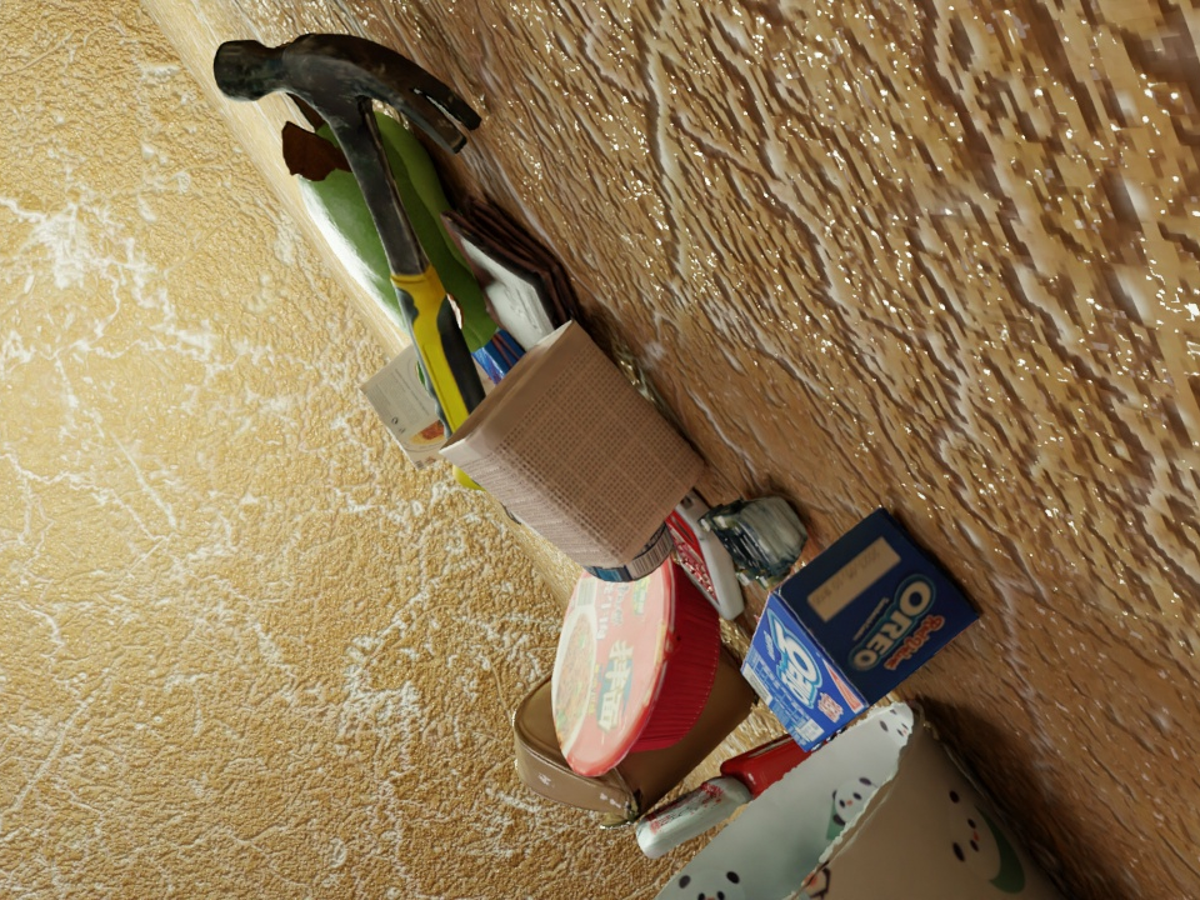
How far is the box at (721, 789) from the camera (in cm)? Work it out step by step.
Opposite edges: (640, 849), (795, 742)
Real span ≈ 13.8 cm
Span in pixels = √((795 − 640)² + (849 − 742)²) = 188 px
Focal length ≈ 1150 px
Distance from the camera = focal length × real span ÷ span in pixels = 1150 × 13.8 ÷ 188 = 84.4 cm
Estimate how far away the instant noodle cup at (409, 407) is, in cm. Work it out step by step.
Opposite edges: (383, 366), (439, 458)
Real span ≈ 10.1 cm
Span in pixels = √((439 − 383)² + (458 − 366)²) = 108 px
Distance from the camera = focal length × real span ÷ span in pixels = 1150 × 10.1 ÷ 108 = 107.5 cm
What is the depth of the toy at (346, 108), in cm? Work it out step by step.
Opposite edges: (284, 44), (485, 396)
Real span ≈ 27.1 cm
Span in pixels = √((485 − 284)² + (396 − 44)²) = 405 px
Distance from the camera = focal length × real span ÷ span in pixels = 1150 × 27.1 ÷ 405 = 77.0 cm
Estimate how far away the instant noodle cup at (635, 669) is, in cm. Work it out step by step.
Opposite edges: (588, 573), (588, 777)
Real span ≈ 15.4 cm
Span in pixels = 777 − 573 = 204 px
Distance from the camera = focal length × real span ÷ span in pixels = 1150 × 15.4 ÷ 204 = 86.8 cm
